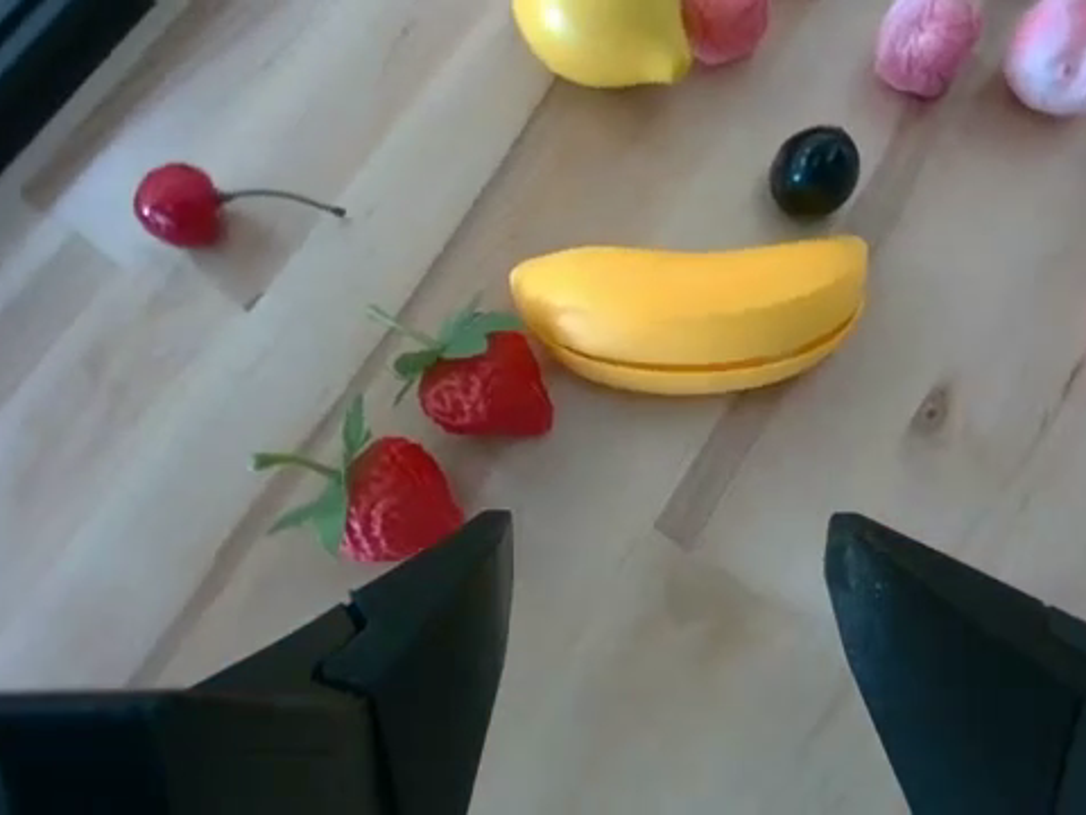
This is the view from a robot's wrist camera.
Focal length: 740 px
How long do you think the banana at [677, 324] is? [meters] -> Best guess, 0.085 m.
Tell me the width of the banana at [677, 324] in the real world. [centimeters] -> roughly 3.4 cm
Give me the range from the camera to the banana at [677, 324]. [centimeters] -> Roughly 17.6 cm.
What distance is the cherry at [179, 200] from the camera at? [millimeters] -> Approximately 202 mm.
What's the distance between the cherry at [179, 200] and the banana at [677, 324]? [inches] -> They're about 5.7 in apart.
